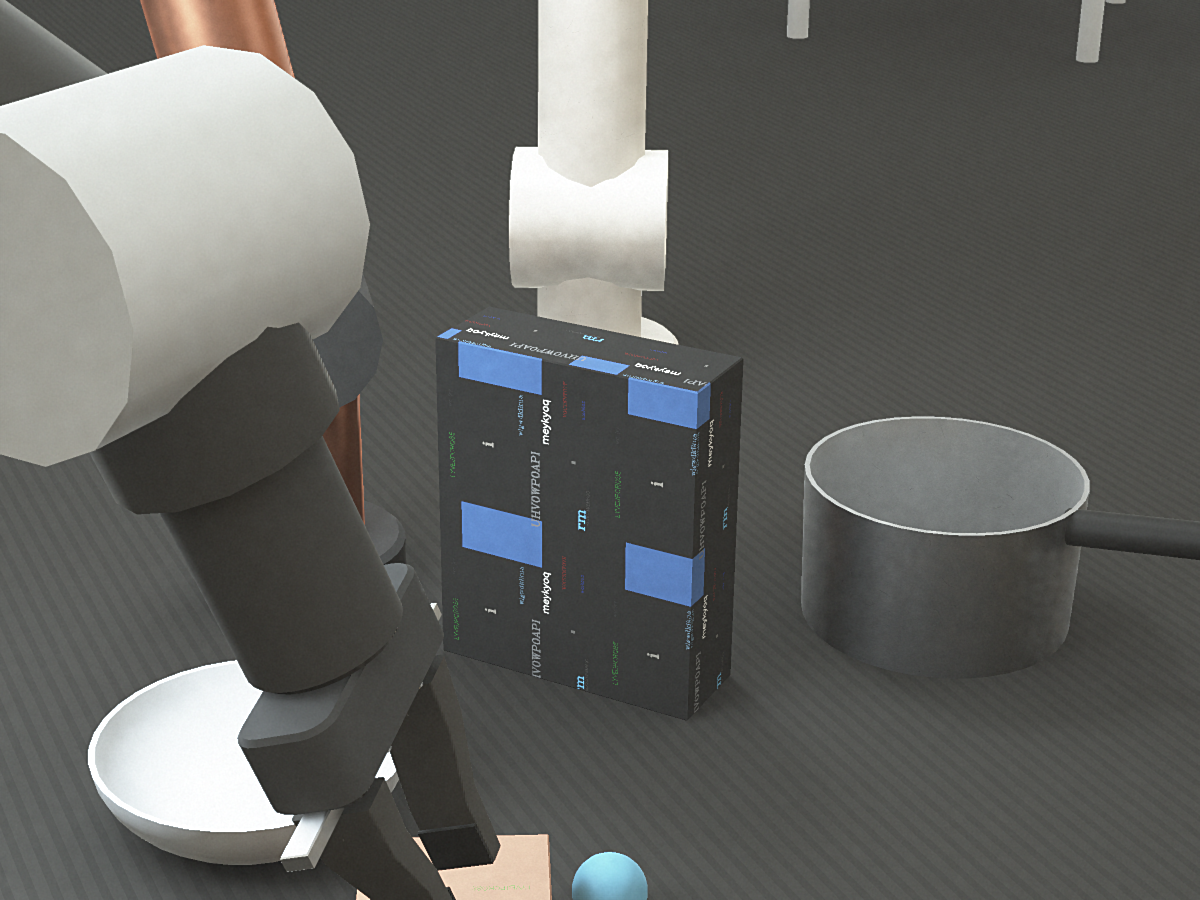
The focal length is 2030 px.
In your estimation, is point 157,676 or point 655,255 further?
point 655,255

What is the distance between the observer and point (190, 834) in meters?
0.967

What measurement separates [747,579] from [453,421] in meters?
0.255

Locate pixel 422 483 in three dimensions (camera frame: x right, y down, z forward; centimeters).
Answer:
(-12.5, 2.4, 142.6)

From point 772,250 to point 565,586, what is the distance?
812mm

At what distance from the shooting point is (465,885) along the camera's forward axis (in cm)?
91.6

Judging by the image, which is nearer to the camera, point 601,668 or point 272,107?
point 272,107

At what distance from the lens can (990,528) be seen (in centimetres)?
131.5

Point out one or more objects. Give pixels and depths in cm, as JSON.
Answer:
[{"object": "pot", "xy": [947, 577], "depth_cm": 116.0}]

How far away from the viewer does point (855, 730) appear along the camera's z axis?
1137 mm

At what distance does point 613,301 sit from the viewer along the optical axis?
1.536 meters

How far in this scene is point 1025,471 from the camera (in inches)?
50.57

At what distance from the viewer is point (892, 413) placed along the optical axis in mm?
1548

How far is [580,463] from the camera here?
43.86 inches

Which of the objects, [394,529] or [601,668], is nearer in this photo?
[601,668]

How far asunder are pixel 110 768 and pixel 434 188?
111.5cm

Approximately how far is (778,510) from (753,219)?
25.53 inches

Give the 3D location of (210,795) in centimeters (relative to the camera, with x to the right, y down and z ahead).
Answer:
(-20.4, 18.1, 106.5)
